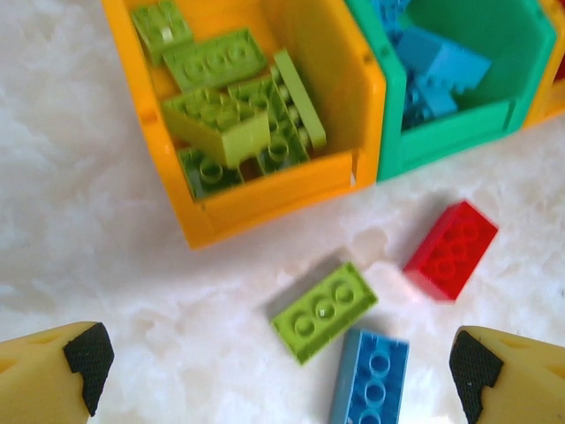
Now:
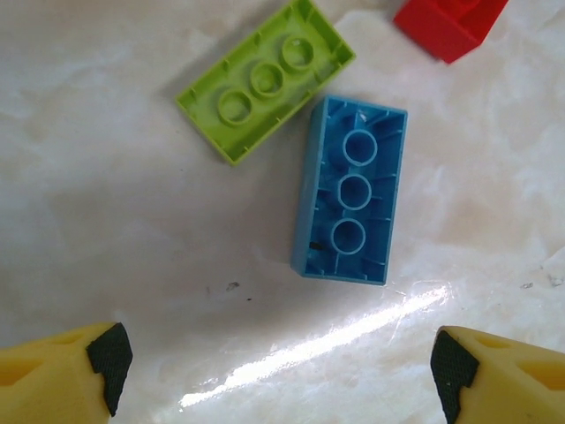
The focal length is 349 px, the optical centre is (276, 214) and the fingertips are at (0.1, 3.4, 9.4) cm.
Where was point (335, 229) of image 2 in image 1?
[362, 418]
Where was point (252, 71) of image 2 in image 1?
[317, 304]
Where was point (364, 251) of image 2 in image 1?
out of view
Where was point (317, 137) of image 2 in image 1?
[354, 355]
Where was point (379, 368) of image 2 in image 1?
out of view
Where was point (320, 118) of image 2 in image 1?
[357, 344]
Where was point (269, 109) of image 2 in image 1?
[324, 328]
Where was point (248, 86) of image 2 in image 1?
[313, 311]
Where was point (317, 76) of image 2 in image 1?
[355, 309]
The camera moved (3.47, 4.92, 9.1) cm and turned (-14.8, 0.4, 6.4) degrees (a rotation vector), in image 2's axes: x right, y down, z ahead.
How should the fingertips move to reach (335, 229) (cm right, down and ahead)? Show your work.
Same point in image 1: (362, 418)
Lens distortion: small
Corrected for the turn = (362, 418) rotated by (14.8, -0.4, -6.4) degrees = (366, 302)
Shift in y = 302 - 229 = 73 px
Pixels from centre = 302 - 214 = 88 px
Depth = (focal length · move down - pixels from centre · move ahead) / shift = (349 · 4.92 - 88 · 9.1) / 73 = (1717.08 - 800.8) / 73 = 916.28 / 73 = 12.6 cm
Right of the camera = (x - centre x) · depth / focal length = (335 - 276) · 12.6 / 349 = 2.1 cm
Down from the camera = (y - centre y) · depth / focal length = (229 - 214) · 12.6 / 349 = 0.5 cm
Offset = (right, down, depth) - fingertips = (2.1, 0.5, 12.6) - (0.1, 3.4, 9.4) = (2.0, -2.9, 3.2) cm
Is that point where the fingertips would close? no
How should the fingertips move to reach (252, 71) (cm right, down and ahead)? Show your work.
Same point in image 1: (317, 304)
Lens distortion: small
Corrected for the turn = (317, 304) rotated by (14.8, -0.4, -6.4) degrees = (318, 207)
Shift in y = 207 - 71 = 136 px
Pixels from centre = 207 - 214 = -7 px
Depth = (focal length · move down - pixels from centre · move ahead) / shift = (349 · 4.92 - (-7) · 9.1) / 136 = (1717.08 - (-63.7)) / 136 = 1780.78 / 136 = 13.1 cm
Right of the camera = (x - centre x) · depth / focal length = (252 - 276) · 13.1 / 349 = -0.9 cm
Down from the camera = (y - centre y) · depth / focal length = (71 - 214) · 13.1 / 349 = -5.4 cm
Offset = (right, down, depth) - fingertips = (-0.9, -5.4, 13.1) - (0.1, 3.4, 9.4) = (-1.0, -8.8, 3.7) cm
Is that point where the fingertips would close? no
